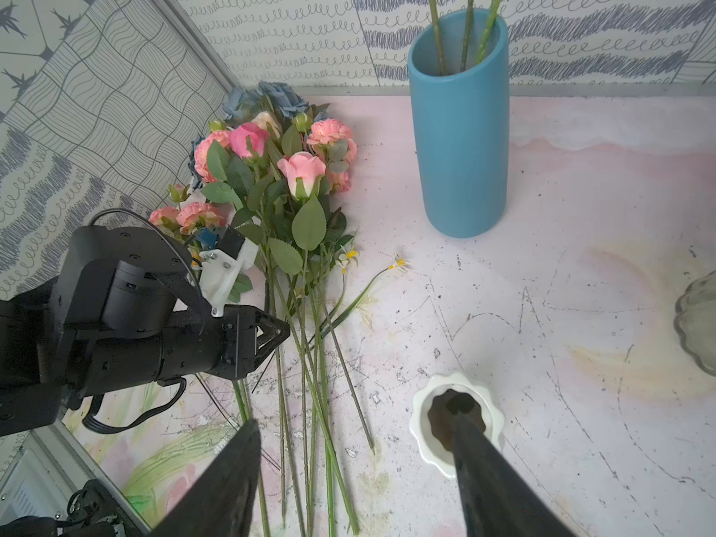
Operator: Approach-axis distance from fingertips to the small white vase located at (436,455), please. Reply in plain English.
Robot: That'd be 4.4cm.
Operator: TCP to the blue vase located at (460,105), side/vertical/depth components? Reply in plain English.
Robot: Should be 7.8cm right, 8.6cm up and 18.8cm forward.
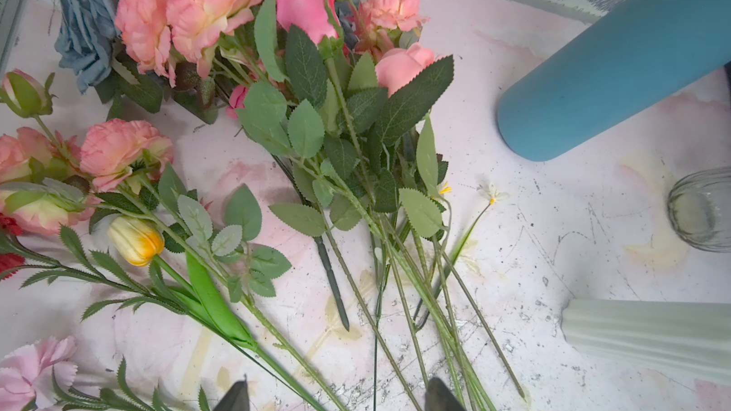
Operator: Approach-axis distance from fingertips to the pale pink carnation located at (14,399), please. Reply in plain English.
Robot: That'd be 7.4cm.
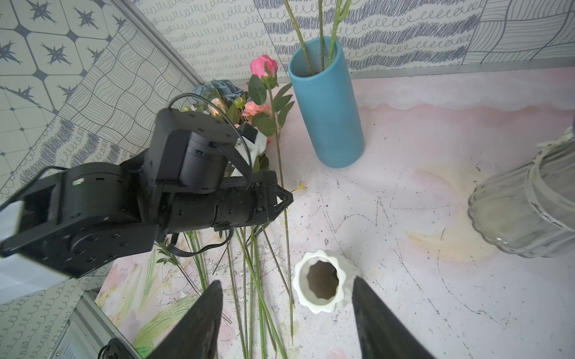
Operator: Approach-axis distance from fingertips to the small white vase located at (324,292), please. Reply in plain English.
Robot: That'd be 6.7cm.
